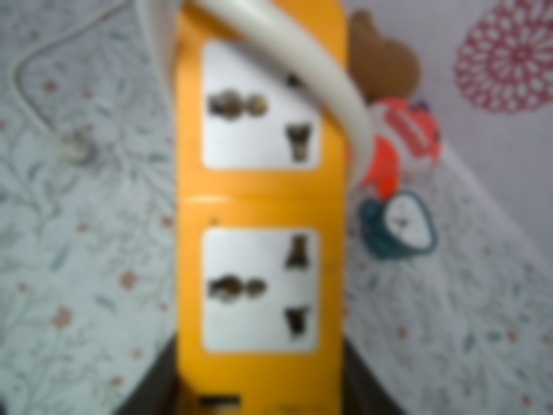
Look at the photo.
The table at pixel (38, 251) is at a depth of 23.1 centimetres.
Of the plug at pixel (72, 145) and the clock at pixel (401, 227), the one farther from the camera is the clock.
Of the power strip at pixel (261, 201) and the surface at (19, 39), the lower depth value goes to the power strip at pixel (261, 201).
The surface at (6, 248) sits 22.3 centimetres from the camera.
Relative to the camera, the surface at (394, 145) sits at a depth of 36.4 centimetres.
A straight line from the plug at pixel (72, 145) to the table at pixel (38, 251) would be 11.5 centimetres long.
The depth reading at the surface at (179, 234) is 7.1 centimetres.
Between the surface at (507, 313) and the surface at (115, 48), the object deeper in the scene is the surface at (507, 313).
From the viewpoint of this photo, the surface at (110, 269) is 24.9 centimetres away.
